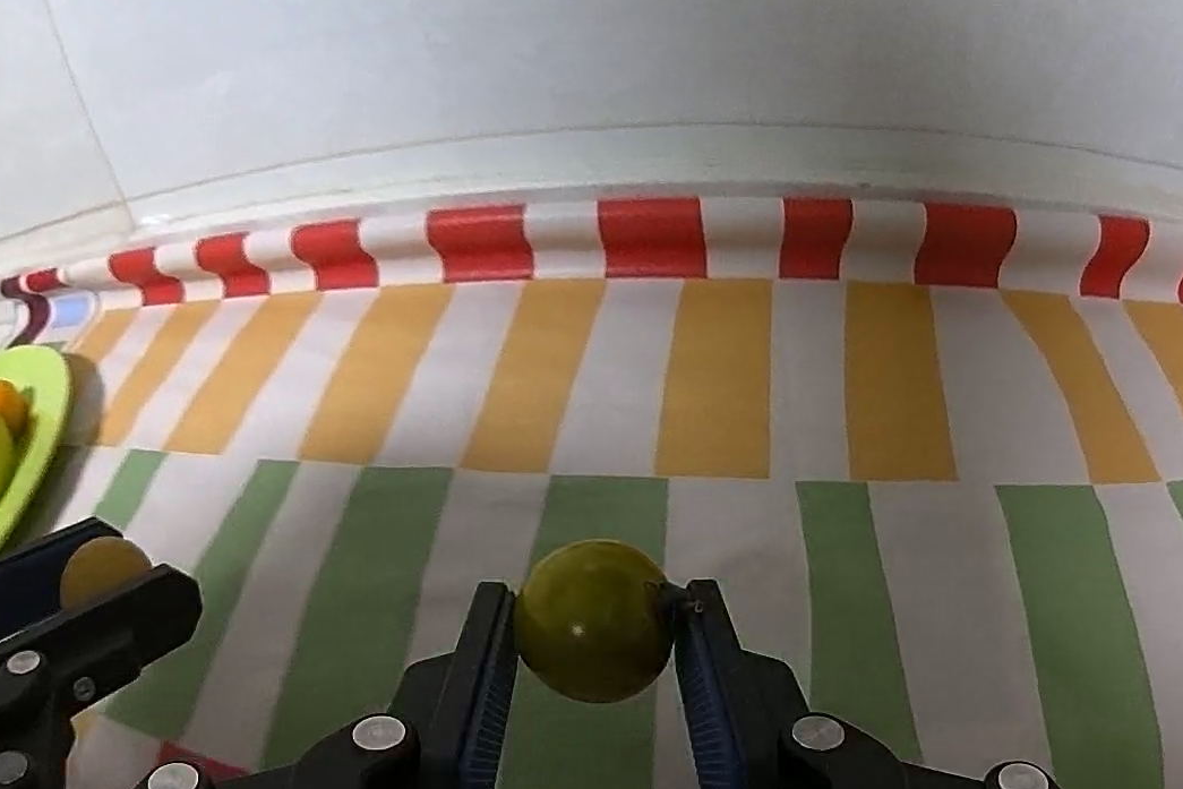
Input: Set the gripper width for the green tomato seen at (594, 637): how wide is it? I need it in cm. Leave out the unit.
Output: 2.5
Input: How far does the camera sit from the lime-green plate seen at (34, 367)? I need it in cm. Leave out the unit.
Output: 29.7
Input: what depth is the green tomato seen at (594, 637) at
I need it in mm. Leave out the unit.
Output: 107
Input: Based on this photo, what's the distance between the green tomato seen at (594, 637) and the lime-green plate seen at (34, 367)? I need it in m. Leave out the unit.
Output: 0.371
